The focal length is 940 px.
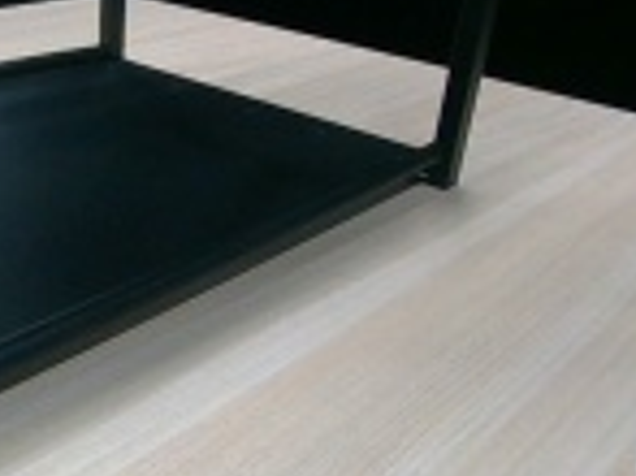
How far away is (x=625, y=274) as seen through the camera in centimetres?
37.6

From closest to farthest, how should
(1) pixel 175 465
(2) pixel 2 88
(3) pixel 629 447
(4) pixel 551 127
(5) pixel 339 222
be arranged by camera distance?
(1) pixel 175 465, (3) pixel 629 447, (5) pixel 339 222, (2) pixel 2 88, (4) pixel 551 127

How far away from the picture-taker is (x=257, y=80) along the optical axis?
561 mm

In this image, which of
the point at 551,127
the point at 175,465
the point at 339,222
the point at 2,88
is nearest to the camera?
the point at 175,465

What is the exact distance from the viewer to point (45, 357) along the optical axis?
0.256m

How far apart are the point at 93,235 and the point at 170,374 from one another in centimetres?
8.0

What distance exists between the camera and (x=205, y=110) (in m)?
0.470

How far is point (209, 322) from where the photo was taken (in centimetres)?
30.1

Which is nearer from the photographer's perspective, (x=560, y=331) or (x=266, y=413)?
(x=266, y=413)

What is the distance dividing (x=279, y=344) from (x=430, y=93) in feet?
1.025

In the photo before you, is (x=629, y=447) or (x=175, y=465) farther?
(x=629, y=447)

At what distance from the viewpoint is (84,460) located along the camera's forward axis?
230mm

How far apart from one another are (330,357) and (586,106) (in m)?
0.346

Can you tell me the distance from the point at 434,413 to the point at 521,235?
5.58 inches

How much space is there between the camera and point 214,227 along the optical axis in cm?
34.6

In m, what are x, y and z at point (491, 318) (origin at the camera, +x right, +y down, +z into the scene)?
(0.056, 0.027, 0.330)

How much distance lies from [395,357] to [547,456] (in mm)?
54

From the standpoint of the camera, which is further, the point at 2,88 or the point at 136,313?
the point at 2,88

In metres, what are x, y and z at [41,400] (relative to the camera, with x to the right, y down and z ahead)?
(-0.076, 0.045, 0.249)

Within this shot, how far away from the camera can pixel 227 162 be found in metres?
0.407

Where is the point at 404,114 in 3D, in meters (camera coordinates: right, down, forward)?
(0.044, -0.067, 0.532)

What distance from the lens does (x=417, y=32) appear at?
1.131 metres

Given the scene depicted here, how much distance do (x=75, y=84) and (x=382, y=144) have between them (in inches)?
6.63
